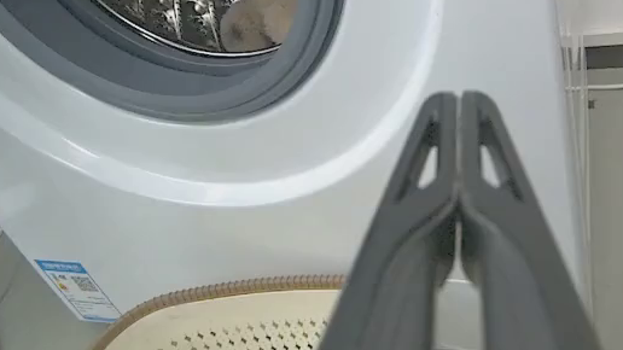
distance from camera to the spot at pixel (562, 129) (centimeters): 37.8
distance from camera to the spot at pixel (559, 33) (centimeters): 33.6
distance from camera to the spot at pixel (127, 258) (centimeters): 68.8
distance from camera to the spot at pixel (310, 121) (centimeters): 48.4
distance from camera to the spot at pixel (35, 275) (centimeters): 98.6
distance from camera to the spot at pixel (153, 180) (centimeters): 59.8
